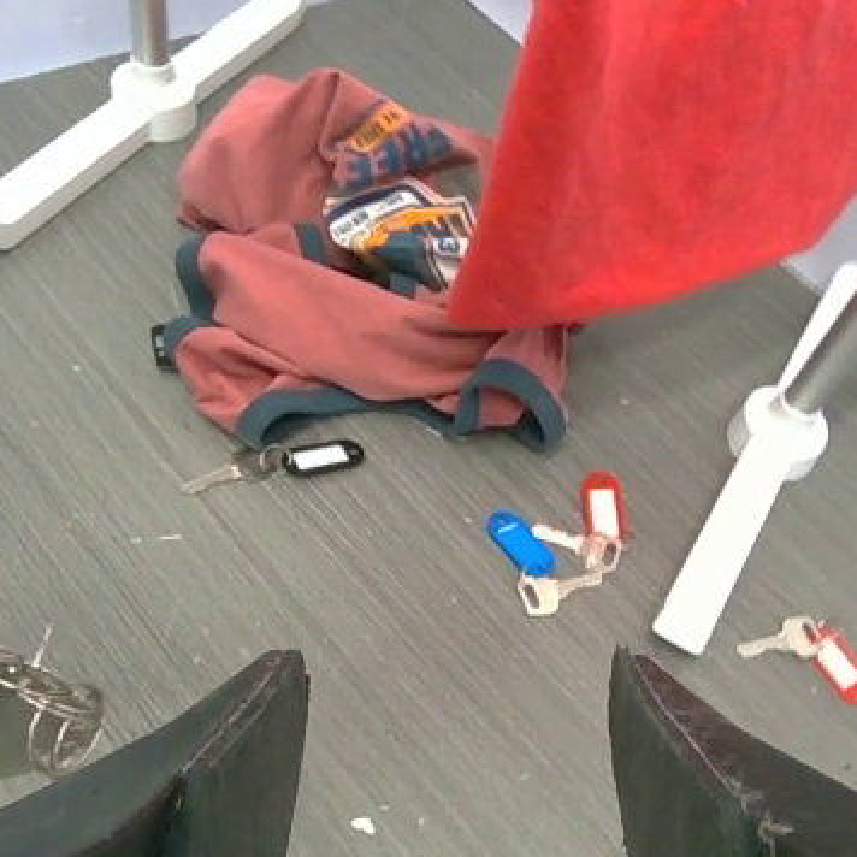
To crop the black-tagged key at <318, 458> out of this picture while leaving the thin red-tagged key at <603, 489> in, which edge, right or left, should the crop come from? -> Left.
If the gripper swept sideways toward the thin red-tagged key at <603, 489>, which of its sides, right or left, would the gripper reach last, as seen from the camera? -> Right.
